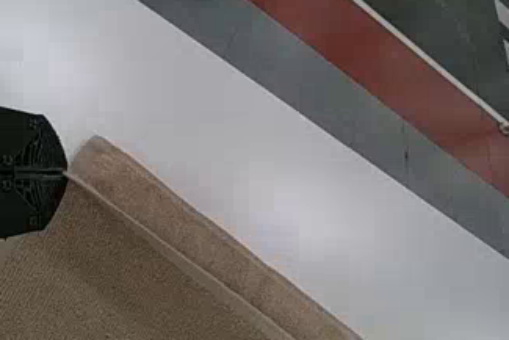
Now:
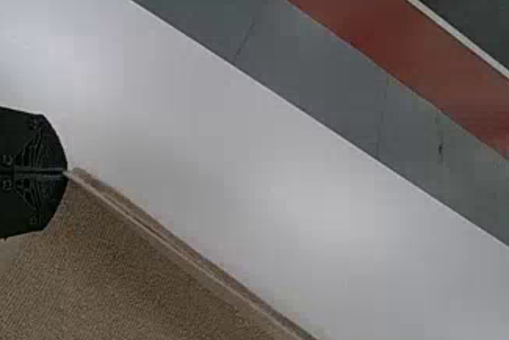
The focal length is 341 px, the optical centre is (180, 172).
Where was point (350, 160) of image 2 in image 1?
[324, 147]
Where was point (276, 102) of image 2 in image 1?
[262, 95]
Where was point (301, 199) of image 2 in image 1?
[284, 177]
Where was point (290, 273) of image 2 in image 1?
[275, 236]
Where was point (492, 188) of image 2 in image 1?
[452, 194]
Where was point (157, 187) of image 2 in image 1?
[164, 160]
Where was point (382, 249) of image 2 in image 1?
[351, 222]
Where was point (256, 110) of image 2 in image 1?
[245, 101]
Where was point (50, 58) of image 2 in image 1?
[73, 49]
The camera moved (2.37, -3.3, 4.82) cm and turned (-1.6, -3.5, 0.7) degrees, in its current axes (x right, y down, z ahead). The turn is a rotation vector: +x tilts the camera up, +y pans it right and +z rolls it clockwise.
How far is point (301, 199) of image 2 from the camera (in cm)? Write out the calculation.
Match in image 1: (284, 177)
Lens distortion: small
With the camera's turn undone = (284, 177) rotated by (1.6, 3.5, -0.7) degrees = (307, 166)
Parallax in y = 166 - 199 = -33 px
Pixels from centre = 166 - 172 = -6 px
Depth = (focal length * move down - pixels from centre * move ahead) / parallax = (341 * (-3.3) - (-6) * 4.82) / (-33) = (-1125.3 - (-28.92)) / (-33) = -1096.38 / (-33) = 33.2 cm
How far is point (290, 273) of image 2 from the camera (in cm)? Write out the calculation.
Match in image 1: (275, 236)
Lens distortion: small
With the camera's turn undone = (275, 236) rotated by (1.6, 3.5, -0.7) degrees = (298, 226)
Parallax in y = 226 - 273 = -47 px
Pixels from centre = 226 - 172 = 54 px
Depth = (focal length * move down - pixels from centre * move ahead) / parallax = (341 * (-3.3) - 54 * 4.82) / (-47) = (-1125.3 - 260.28) / (-47) = -1385.58 / (-47) = 29.5 cm
